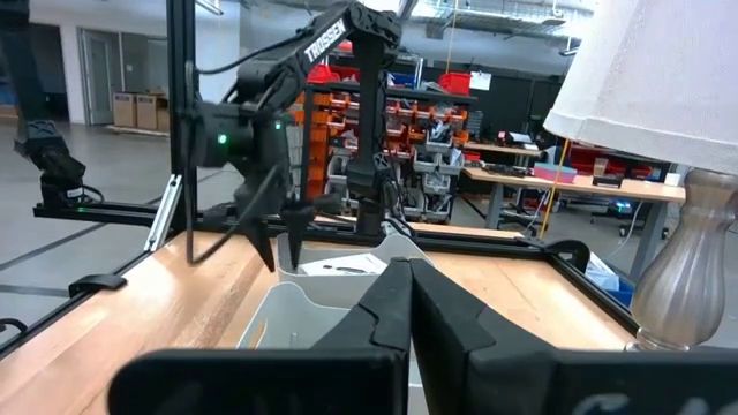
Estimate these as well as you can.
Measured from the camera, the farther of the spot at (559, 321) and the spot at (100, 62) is the spot at (100, 62).
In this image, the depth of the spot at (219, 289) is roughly 0.516 metres.
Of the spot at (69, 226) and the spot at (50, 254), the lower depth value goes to the spot at (50, 254).
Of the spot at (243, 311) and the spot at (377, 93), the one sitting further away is the spot at (377, 93).
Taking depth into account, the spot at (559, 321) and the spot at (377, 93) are 0.453 metres apart.
